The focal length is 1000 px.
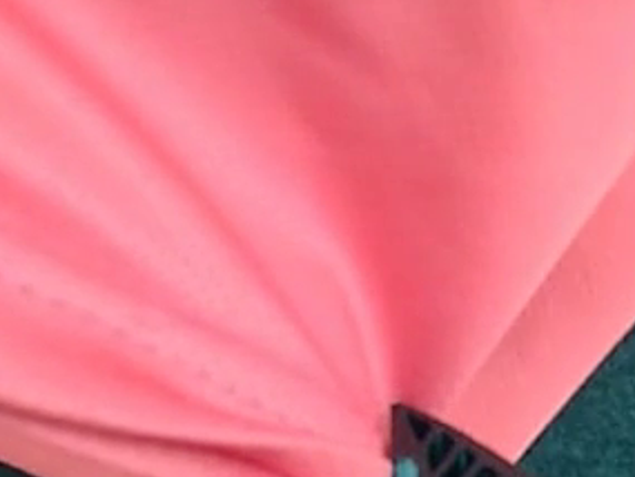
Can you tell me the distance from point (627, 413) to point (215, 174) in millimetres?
70

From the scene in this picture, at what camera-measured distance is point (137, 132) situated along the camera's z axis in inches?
5.35

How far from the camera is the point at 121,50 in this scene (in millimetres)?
137

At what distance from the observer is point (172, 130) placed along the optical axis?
137mm

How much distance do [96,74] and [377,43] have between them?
0.120 ft

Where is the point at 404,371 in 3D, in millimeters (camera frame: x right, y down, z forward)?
(12, 18, 137)

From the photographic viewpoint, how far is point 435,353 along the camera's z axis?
0.138m

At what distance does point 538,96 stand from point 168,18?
50 millimetres

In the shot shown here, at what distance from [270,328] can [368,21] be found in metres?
0.043

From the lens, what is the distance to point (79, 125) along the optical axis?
0.135 m

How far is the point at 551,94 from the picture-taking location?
13.2cm

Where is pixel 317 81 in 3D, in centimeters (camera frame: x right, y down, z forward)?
(0.0, -2.1, 13.7)

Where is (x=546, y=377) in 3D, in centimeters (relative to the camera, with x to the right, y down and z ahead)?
(3.4, 2.0, 14.4)

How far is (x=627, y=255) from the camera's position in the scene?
0.452ft

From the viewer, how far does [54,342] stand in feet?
0.422

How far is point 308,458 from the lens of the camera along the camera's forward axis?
0.120 m

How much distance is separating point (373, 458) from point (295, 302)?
2.5cm

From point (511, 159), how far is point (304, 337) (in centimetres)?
3.7
